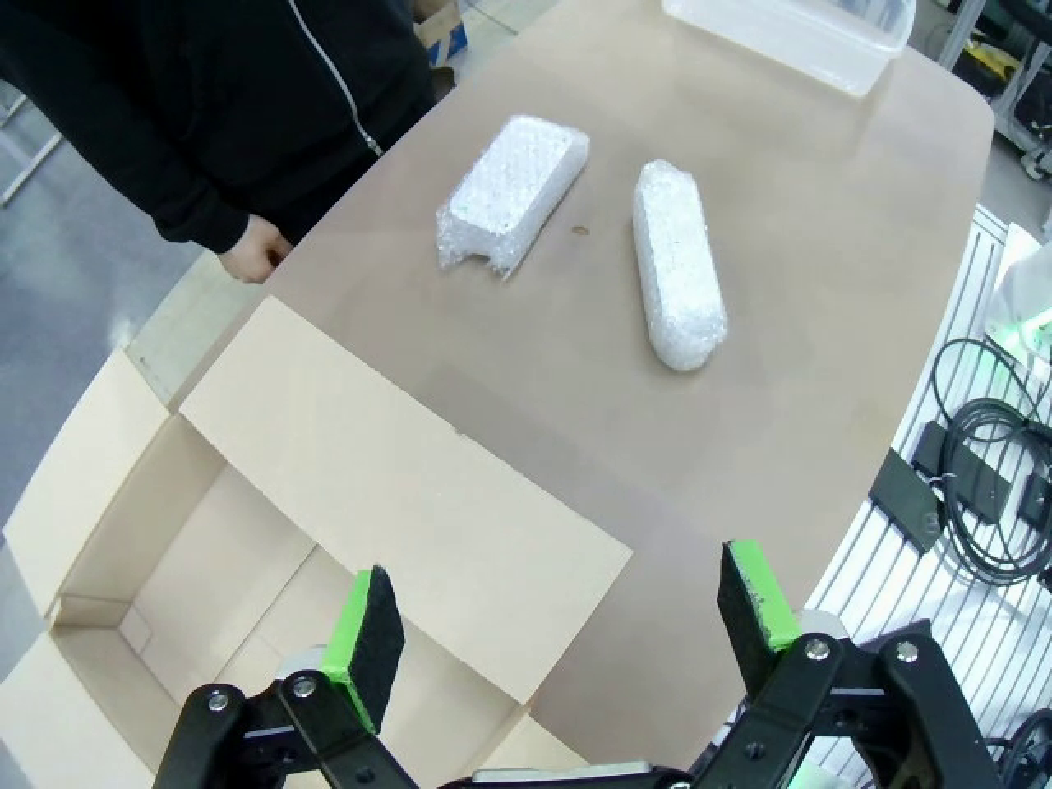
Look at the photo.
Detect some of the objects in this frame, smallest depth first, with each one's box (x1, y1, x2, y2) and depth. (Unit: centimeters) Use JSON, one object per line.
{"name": "bubble-wrapped package", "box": [633, 161, 728, 371], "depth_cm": 44.2}
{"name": "open cardboard box", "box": [0, 299, 630, 787], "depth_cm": 48.7}
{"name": "clear plastic bin", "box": [662, 0, 916, 95], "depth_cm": 51.0}
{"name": "bubble-wrapped package", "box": [437, 115, 590, 278], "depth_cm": 51.3}
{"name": "coiled black cable", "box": [930, 339, 1052, 587], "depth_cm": 59.2}

